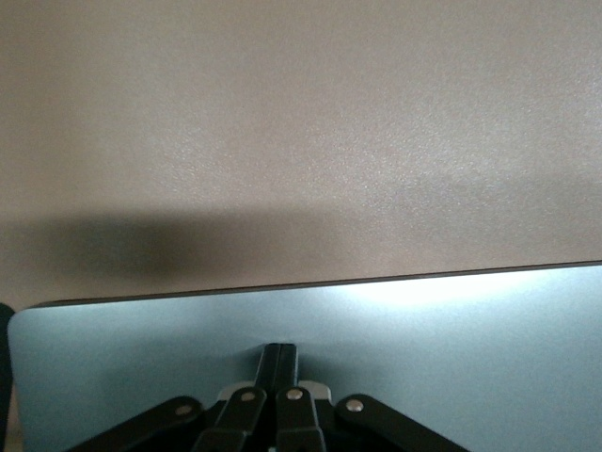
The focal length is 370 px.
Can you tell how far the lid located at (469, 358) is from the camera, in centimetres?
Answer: approx. 16.8 cm
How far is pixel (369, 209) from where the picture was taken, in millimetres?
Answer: approx. 166 mm
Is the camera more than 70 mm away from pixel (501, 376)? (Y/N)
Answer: Y
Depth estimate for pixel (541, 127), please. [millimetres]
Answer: approx. 166 mm
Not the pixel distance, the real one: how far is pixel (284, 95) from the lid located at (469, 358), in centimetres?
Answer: approx. 14.7 cm
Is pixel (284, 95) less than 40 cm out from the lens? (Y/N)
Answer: Y
